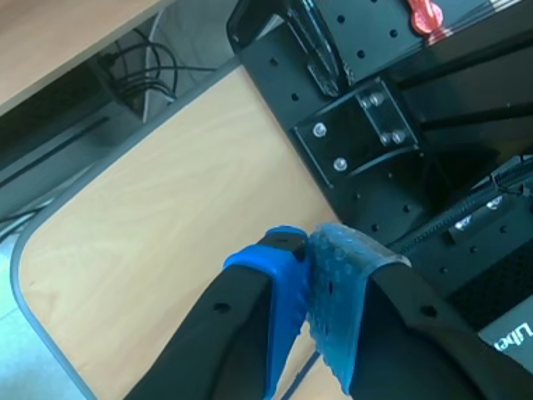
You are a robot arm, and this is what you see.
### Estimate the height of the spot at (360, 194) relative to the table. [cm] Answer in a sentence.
Measured up from the table, the spot at (360, 194) is at 0.0 centimeters.

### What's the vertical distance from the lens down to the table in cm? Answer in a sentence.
The lens's height over the table is 42.5 centimeters.

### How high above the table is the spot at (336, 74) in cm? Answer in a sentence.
The spot at (336, 74) is 2.6 centimeters above the table.

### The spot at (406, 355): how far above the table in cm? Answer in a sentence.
Measured up from the table, the spot at (406, 355) is at 33.8 centimeters.

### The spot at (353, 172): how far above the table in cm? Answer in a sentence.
Relative to the table, the height of the spot at (353, 172) is 1.7 centimeters.

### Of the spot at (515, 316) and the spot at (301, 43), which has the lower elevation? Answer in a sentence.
The one that's lower is the spot at (301, 43).

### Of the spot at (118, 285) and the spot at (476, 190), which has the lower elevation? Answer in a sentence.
Of the spot at (118, 285) and the spot at (476, 190), the spot at (118, 285) is lower.

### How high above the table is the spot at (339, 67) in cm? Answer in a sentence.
Relative to the table, the height of the spot at (339, 67) is 2.9 centimeters.

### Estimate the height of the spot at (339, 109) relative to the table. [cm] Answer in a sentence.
The spot at (339, 109) is 2.0 centimeters above the table.

